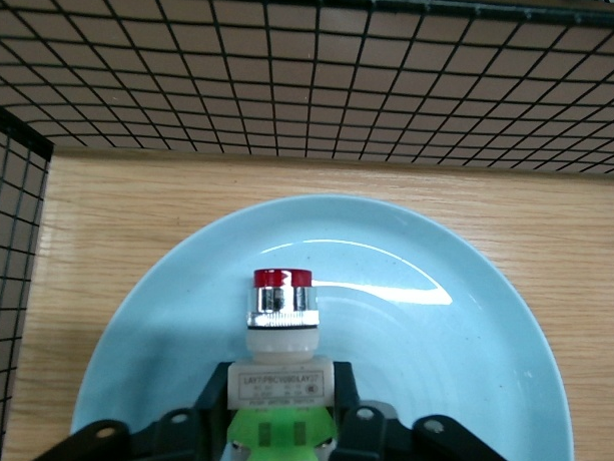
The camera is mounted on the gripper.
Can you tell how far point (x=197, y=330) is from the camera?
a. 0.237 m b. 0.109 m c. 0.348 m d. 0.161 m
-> d
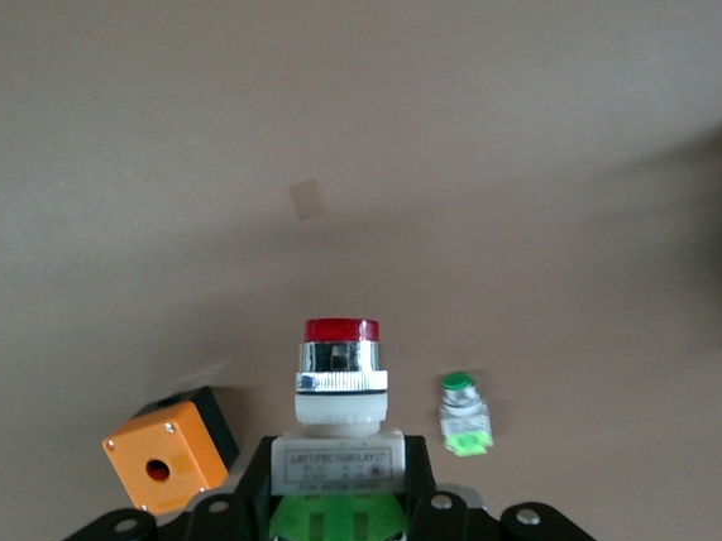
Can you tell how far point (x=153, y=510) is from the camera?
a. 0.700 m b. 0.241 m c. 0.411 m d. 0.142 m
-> c
